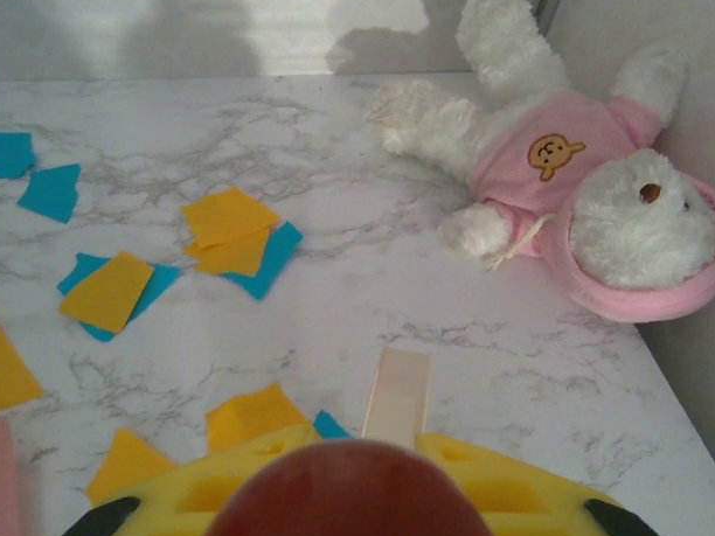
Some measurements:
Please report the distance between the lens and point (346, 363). 32.0cm.
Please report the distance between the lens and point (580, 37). 44.7cm.
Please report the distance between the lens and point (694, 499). 28.3cm.
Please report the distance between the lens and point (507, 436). 29.8cm.
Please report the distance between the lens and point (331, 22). 48.3cm.
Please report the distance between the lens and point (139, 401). 29.3cm.
